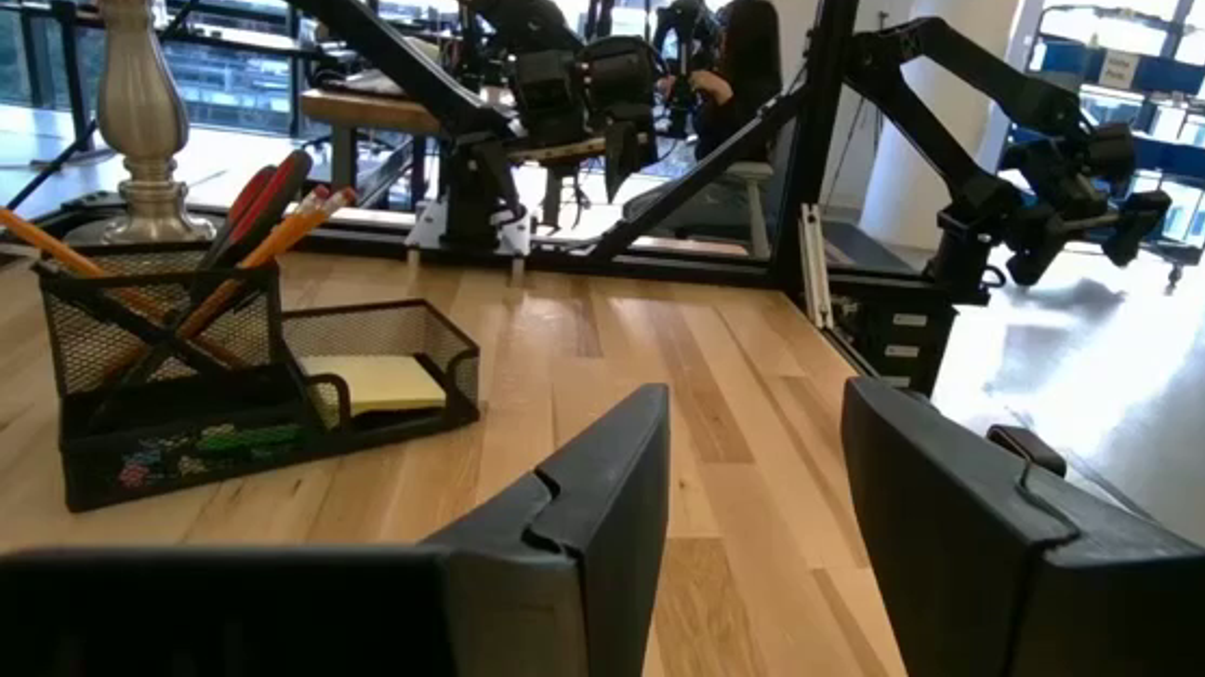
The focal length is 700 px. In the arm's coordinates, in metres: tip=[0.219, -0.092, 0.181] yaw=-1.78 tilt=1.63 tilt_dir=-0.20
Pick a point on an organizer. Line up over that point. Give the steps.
Organizer: pixel (204, 414)
Going straight down, the gripper lands: below the picture
Gap right in the picture ~ -0.253 m
Gap up in the picture ~ 0.244 m
Picture right, in the arm's axes = (cos(yaw), sin(yaw)) = (cos(-1.78), sin(-1.78)) = (-0.208, -0.978)
Picture up, in the arm's axes = (-sin(yaw), cos(yaw)) = (0.978, -0.208)
Move = gap right * picture right + gap up * picture up = -0.253 * (-0.208, -0.978) + 0.244 * (0.978, -0.208) = (0.291, 0.197) m
New position = tip + move = (0.219, -0.092) + (0.291, 0.197) = (0.510, 0.105) m
Length of the move = sqrt(0.291**2 + 0.197**2) = 0.351 m
Lined up to begin with (within 0.02 m)? 0.351 >= 0.02, so no
